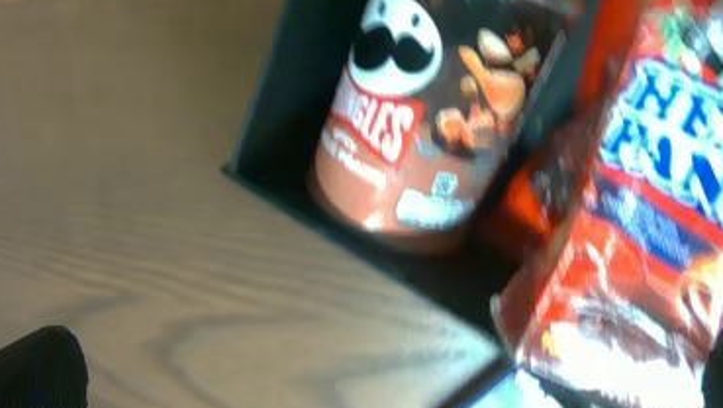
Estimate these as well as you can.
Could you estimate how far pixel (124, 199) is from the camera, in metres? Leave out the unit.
0.381

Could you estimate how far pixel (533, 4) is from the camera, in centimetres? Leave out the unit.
18.3

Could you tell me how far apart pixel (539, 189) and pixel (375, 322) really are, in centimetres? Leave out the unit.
13.7

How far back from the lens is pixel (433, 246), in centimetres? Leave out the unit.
22.0

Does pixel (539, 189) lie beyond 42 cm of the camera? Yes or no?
No

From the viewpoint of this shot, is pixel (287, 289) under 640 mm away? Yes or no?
Yes

